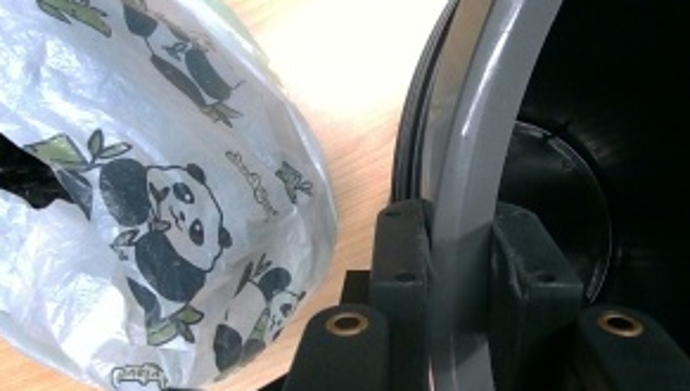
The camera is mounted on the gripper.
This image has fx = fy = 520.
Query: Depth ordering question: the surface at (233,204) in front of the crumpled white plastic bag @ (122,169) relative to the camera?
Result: no
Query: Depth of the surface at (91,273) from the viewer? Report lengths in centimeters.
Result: 21.9 cm
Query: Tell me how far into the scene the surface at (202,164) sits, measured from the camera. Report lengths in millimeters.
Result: 222 mm
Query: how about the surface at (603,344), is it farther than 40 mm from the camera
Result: yes
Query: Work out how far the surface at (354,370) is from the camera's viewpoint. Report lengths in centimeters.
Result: 6.3 cm
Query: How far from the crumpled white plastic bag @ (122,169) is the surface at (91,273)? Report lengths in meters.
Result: 0.055 m
